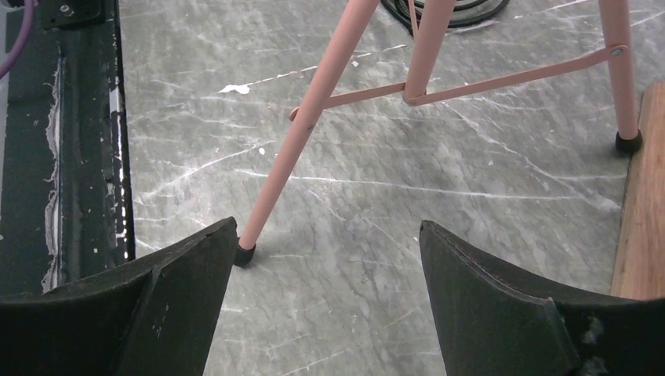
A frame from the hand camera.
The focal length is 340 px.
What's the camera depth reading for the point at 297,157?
22.2 centimetres.
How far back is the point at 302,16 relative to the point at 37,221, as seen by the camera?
8.3 centimetres.
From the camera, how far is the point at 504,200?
31.7 centimetres.
